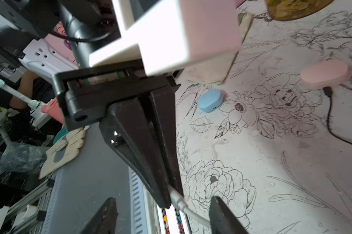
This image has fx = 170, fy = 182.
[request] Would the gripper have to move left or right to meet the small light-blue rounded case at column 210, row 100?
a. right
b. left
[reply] a. right
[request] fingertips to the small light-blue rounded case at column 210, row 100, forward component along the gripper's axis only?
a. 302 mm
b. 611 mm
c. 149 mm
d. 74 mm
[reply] a. 302 mm
